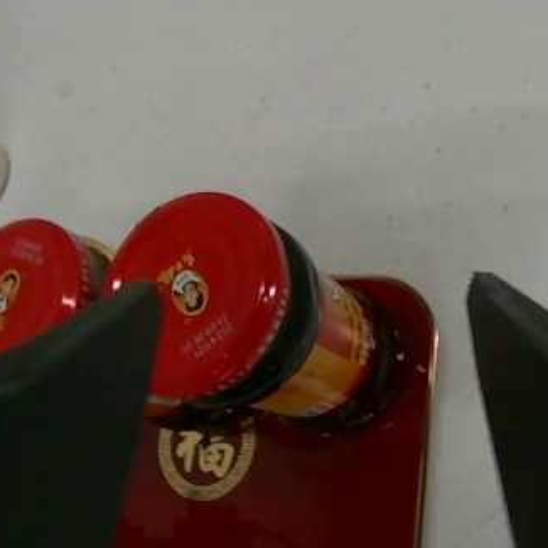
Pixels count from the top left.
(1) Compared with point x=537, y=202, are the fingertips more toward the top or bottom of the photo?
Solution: The fingertips are nearer the bottom of the photo than point x=537, y=202.
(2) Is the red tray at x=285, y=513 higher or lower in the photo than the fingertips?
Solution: In the photo, the red tray at x=285, y=513 appears lower than the fingertips.
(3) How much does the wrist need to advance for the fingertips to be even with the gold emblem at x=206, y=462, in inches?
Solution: 1.3 in along the approach axis.
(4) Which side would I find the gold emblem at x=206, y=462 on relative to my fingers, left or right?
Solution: left
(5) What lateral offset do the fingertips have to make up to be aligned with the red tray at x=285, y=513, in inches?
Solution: 0.7 in left to line up with the red tray at x=285, y=513.
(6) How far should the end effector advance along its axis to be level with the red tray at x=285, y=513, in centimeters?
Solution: Looks like 0.6 cm.
